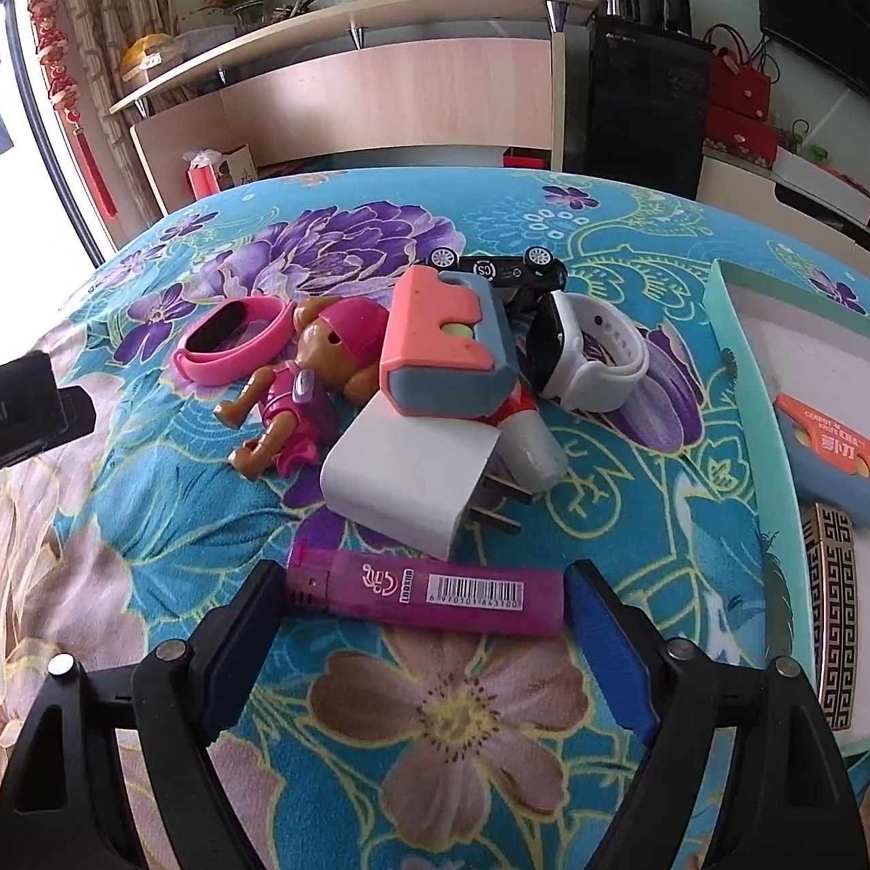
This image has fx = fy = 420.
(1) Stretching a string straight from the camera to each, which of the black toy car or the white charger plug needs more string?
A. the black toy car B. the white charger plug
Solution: A.
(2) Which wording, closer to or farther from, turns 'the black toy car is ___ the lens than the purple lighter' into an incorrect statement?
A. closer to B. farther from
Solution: A.
